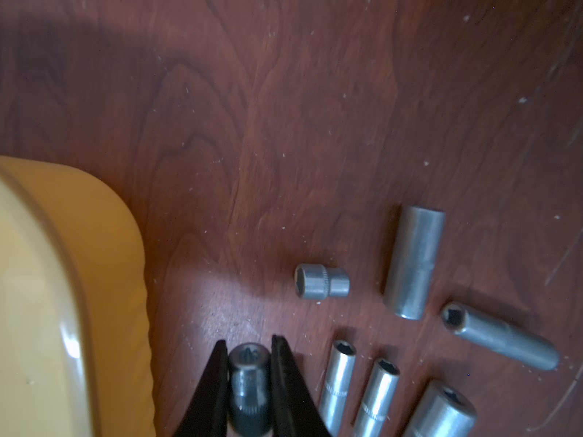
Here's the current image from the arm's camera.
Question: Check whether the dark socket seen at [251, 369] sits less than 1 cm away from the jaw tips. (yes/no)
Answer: no

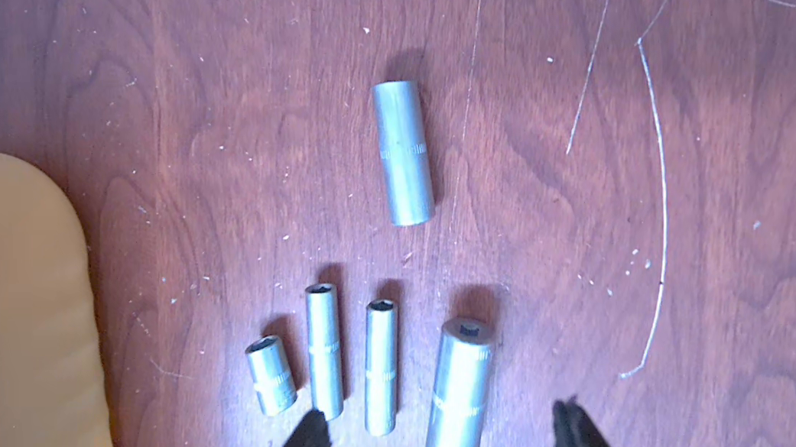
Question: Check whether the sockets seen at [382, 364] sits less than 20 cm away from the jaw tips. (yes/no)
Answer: yes

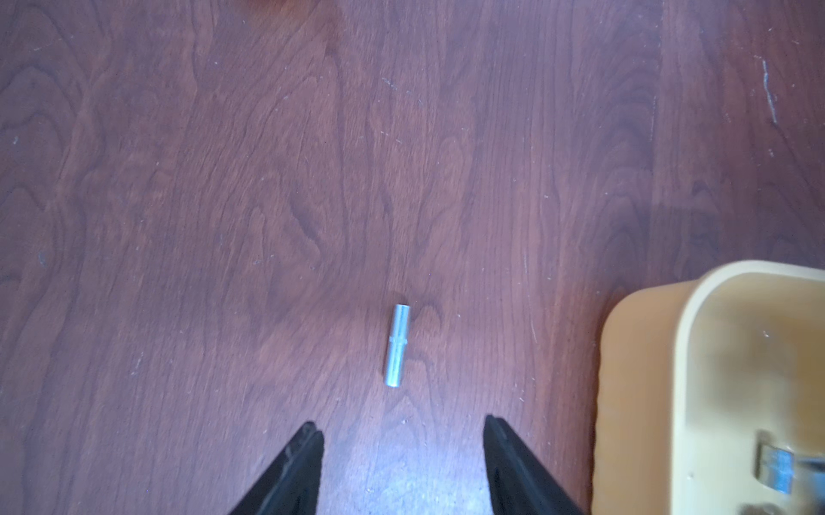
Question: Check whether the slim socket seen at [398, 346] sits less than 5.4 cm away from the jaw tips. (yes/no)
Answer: no

